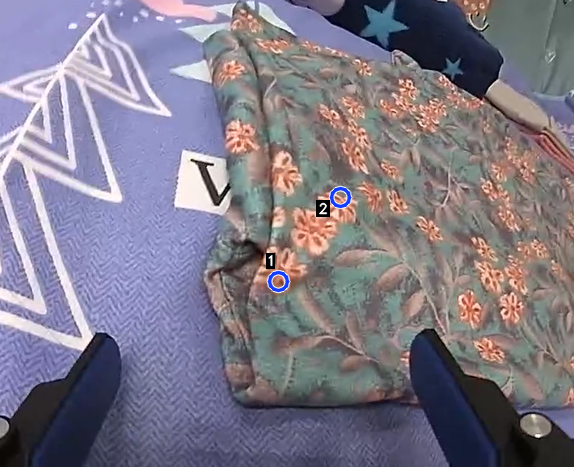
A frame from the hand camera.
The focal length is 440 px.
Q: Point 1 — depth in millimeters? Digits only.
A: 157
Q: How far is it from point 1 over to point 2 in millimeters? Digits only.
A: 50
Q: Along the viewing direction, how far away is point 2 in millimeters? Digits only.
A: 186
